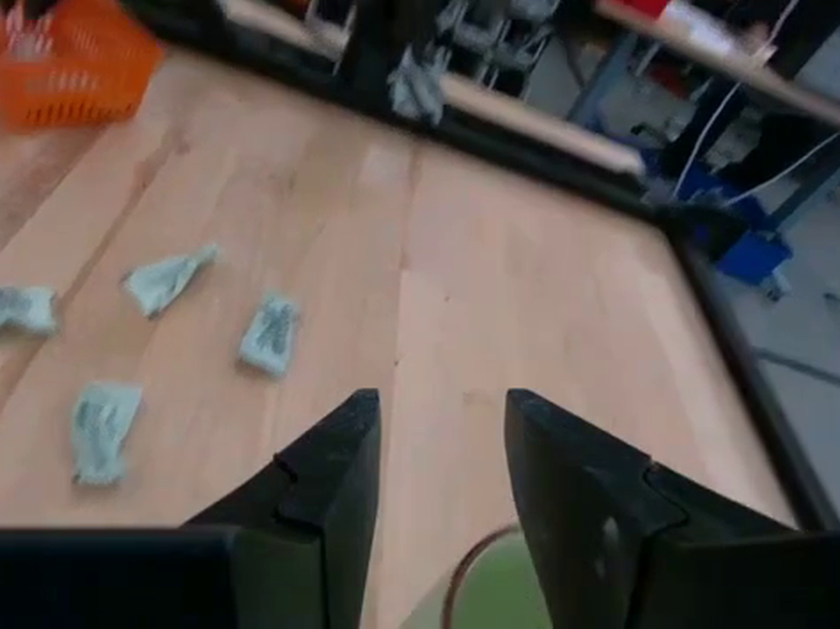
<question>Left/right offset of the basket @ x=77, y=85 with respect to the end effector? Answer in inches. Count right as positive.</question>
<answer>-8.7</answer>
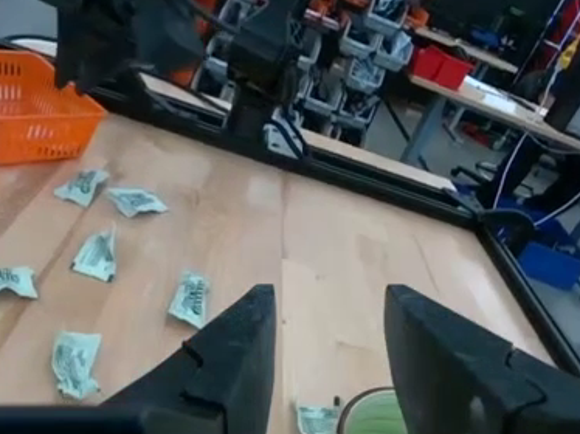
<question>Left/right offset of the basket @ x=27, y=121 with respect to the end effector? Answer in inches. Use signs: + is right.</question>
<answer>-9.4</answer>
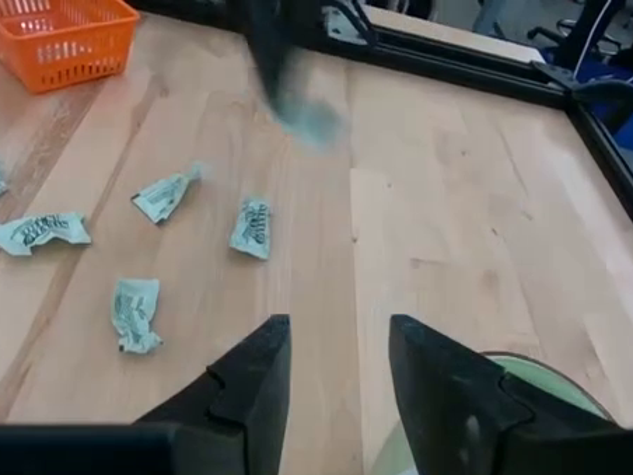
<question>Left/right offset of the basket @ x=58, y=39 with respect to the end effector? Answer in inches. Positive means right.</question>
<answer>-8.0</answer>
